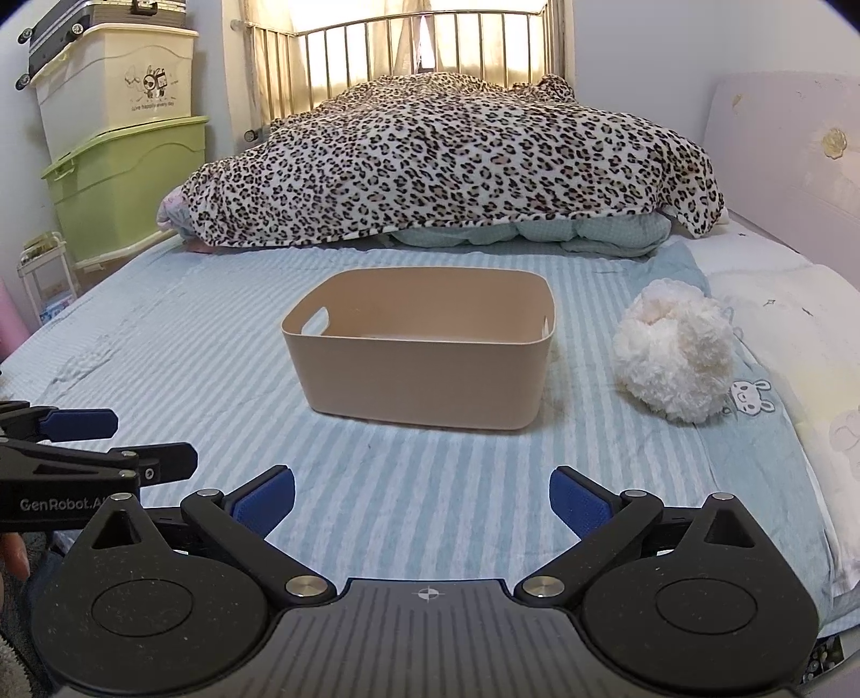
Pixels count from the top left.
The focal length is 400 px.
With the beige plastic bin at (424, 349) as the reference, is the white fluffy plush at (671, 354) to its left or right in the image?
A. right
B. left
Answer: A
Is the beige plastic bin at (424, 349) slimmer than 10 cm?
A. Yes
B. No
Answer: B
